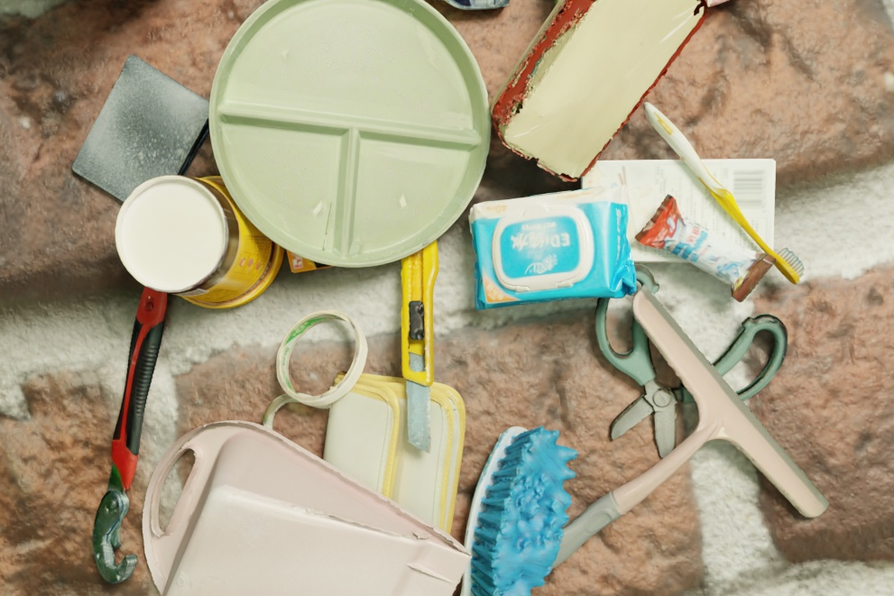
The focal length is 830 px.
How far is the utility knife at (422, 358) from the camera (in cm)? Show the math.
Edges: (419, 252), (419, 450)
Physical size across the line of sight ~ 16.7 cm
Size in pixels = 450 - 252 = 198 px
Distance from the camera = focal length * physical size / size in pixels = 830 * 16.7 / 198 = 70.0 cm
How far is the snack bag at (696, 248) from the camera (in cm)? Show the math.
Edges: (650, 217), (757, 283)
Physical size across the line of sight ~ 10.1 cm
Size in pixels = sqrt((757 - 650)**2 + (283 - 217)**2) = 126 px
Distance from the camera = focal length * physical size / size in pixels = 830 * 10.1 / 126 = 66.5 cm
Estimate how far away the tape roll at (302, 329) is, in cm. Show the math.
Edges: (323, 310), (323, 408)
Physical size across the line of sight ~ 8.5 cm
Size in pixels = 408 - 310 = 98 px
Distance from the camera = focal length * physical size / size in pixels = 830 * 8.5 / 98 = 72.0 cm
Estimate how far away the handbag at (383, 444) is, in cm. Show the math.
Edges: (441, 383), (422, 522)
Physical size across the line of sight ~ 12.3 cm
Size in pixels = sqrt((441 - 422)**2 + (522 - 383)**2) = 140 px
Distance from the camera = focal length * physical size / size in pixels = 830 * 12.3 / 140 = 72.9 cm
